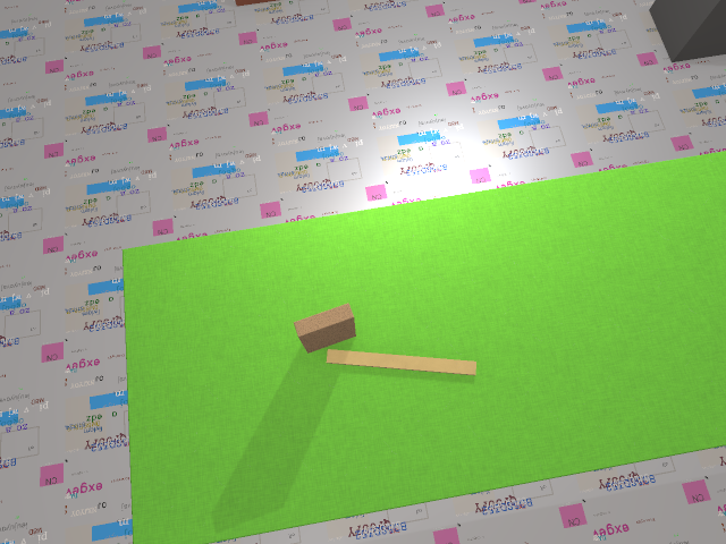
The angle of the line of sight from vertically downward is 18°.
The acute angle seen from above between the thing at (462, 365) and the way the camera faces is 84°.
